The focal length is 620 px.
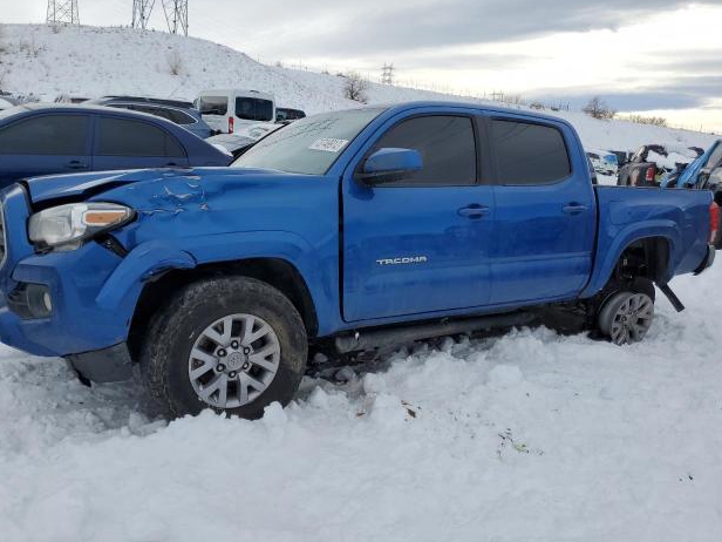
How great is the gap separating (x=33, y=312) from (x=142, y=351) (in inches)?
20.2

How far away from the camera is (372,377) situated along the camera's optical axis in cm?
357

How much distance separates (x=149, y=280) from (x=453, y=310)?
72.1 inches

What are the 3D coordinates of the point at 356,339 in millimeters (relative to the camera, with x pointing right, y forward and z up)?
(-24, 3566, -392)

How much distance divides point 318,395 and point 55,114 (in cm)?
512

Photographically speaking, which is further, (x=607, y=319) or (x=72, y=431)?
(x=607, y=319)

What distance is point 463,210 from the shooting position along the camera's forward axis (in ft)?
12.3

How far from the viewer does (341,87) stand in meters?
55.8

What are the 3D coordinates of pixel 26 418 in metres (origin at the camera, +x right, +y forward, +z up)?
(-1.61, 2.99, -0.71)

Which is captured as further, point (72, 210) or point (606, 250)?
point (606, 250)

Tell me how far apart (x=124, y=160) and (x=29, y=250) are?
4.39 metres

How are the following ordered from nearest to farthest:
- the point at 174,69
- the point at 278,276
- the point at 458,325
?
the point at 278,276
the point at 458,325
the point at 174,69

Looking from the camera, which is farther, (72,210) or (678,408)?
(678,408)

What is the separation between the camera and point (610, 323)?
15.4 feet

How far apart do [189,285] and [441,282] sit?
1.47m

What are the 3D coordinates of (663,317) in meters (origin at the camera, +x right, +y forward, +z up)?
(2.67, 5.51, -0.41)

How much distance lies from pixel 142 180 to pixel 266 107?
57.0 feet

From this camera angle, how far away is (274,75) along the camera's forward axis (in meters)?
46.7

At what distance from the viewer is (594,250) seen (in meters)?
4.46

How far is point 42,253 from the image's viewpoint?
2837mm

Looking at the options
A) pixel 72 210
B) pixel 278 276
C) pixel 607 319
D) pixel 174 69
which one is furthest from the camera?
pixel 174 69

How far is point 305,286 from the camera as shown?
326cm

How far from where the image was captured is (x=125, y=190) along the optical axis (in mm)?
2906
